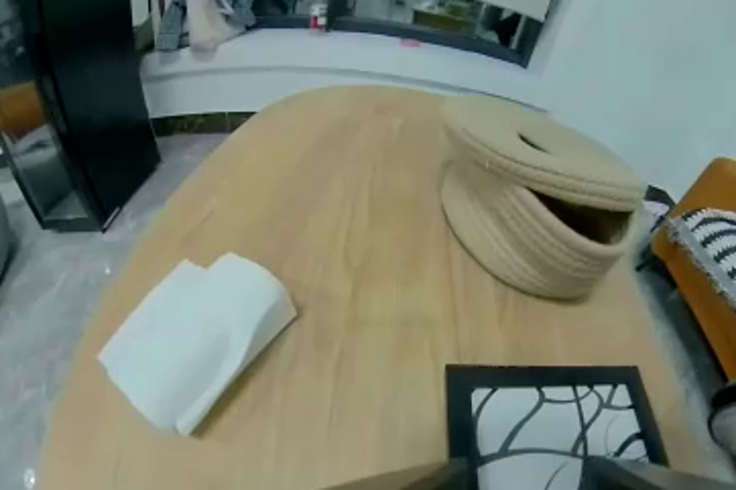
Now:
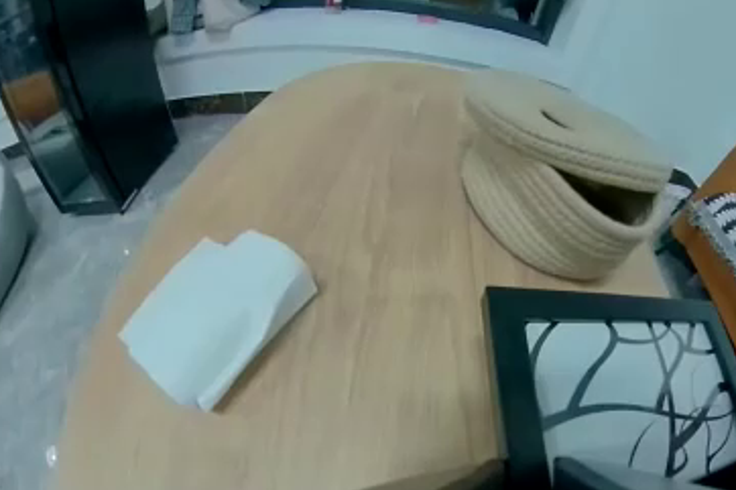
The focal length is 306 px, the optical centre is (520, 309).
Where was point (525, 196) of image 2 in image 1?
[503, 218]
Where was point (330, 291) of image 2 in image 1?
[309, 315]
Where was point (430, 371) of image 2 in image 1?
[410, 393]
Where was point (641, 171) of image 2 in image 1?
[616, 191]
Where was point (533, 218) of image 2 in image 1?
[511, 239]
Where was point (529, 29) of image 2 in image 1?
[509, 52]
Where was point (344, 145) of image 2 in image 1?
[325, 168]
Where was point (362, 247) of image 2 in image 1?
[342, 270]
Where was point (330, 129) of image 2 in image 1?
[311, 151]
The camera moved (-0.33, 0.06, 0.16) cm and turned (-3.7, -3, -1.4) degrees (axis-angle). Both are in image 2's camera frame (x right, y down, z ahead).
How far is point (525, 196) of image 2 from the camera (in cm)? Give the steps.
In image 1: (503, 218)
Lens distortion: small
Corrected for the turn = (503, 218) rotated by (3.7, 3, 1.4) degrees = (521, 196)
Shift in x = 521 - 525 = -4 px, too small to triangulate
Depth: about 22.4 cm
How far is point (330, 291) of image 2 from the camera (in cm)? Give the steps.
In image 1: (309, 315)
Lens distortion: too large to triangulate
Depth: about 19.3 cm
